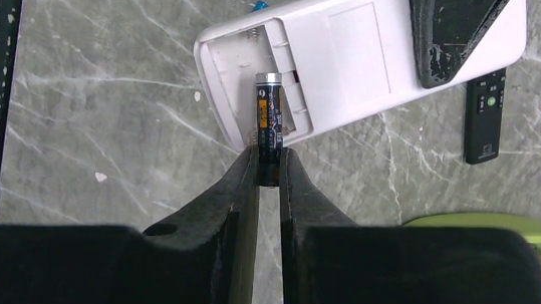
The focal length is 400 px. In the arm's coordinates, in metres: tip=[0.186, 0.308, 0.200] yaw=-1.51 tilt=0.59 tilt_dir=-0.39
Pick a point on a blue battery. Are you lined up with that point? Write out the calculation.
Blue battery: pixel (269, 125)
Spot straight below the gripper: (214, 53)
Offset right in the image: about 0.000 m
Offset up in the image: about 0.014 m (as if seen from straight overhead; perspective puts the point's pixel below the landing spot)
Image right, in the arm's axes = (cos(yaw), sin(yaw)) = (cos(-1.51), sin(-1.51)) = (0.061, -0.998)
Image up, in the arm's axes = (-sin(yaw), cos(yaw)) = (0.998, 0.061)
Move = offset right * image right + offset up * image up = 0.000 * (0.061, -0.998) + 0.014 * (0.998, 0.061) = (0.014, 0.001) m
Target = tip + move = (0.186, 0.308) + (0.014, 0.001) = (0.200, 0.309) m
Distance to move = sqrt(0.014^2 + 0.001^2) = 0.014 m
Lined up (within 0.02 m)? 0.014 < 0.02, so yes
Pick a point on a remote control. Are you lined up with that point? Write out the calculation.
Remote control: pixel (357, 60)
Spot straight below the gripper: (214, 53)
Offset right in the image: about 0.037 m
Offset up in the image: about 0.034 m
Image right, in the arm's axes = (cos(yaw), sin(yaw)) = (cos(-1.51), sin(-1.51)) = (0.061, -0.998)
Image up, in the arm's axes = (-sin(yaw), cos(yaw)) = (0.998, 0.061)
Move = offset right * image right + offset up * image up = 0.037 * (0.061, -0.998) + 0.034 * (0.998, 0.061) = (0.036, -0.035) m
Target = tip + move = (0.186, 0.308) + (0.036, -0.035) = (0.222, 0.273) m
Distance to move = sqrt(0.036^2 + (-0.035)^2) = 0.050 m
Lined up (within 0.02 m)? 0.050 >= 0.02, so no
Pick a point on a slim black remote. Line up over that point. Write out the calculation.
Slim black remote: pixel (485, 115)
Spot straight below the gripper: (214, 53)
Offset right in the image: about 0.270 m
Offset up in the image: about -0.079 m
Image right, in the arm's axes = (cos(yaw), sin(yaw)) = (cos(-1.51), sin(-1.51)) = (0.061, -0.998)
Image up, in the arm's axes = (-sin(yaw), cos(yaw)) = (0.998, 0.061)
Move = offset right * image right + offset up * image up = 0.270 * (0.061, -0.998) + (-0.079) * (0.998, 0.061) = (-0.062, -0.274) m
Target = tip + move = (0.186, 0.308) + (-0.062, -0.274) = (0.124, 0.034) m
Distance to move = sqrt((-0.062)^2 + (-0.274)^2) = 0.281 m
Already lined up (within 0.02 m)? 0.281 >= 0.02, so no
